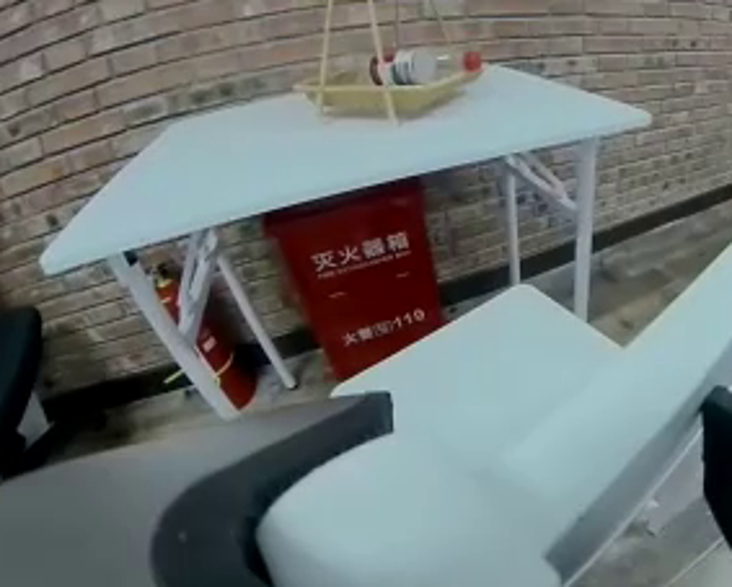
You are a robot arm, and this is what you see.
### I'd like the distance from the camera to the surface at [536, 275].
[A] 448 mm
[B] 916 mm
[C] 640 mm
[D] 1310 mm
D

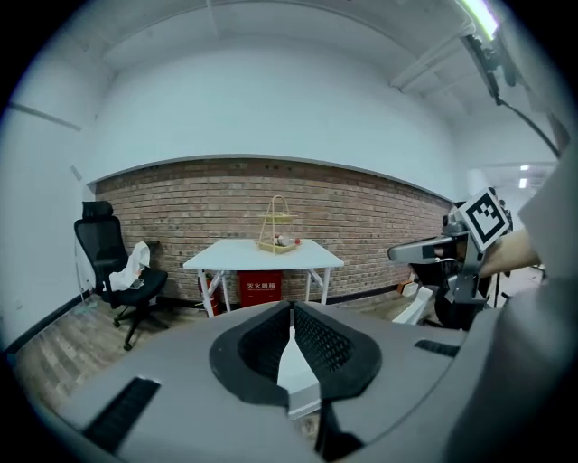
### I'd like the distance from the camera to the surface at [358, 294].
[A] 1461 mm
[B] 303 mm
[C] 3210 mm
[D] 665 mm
A

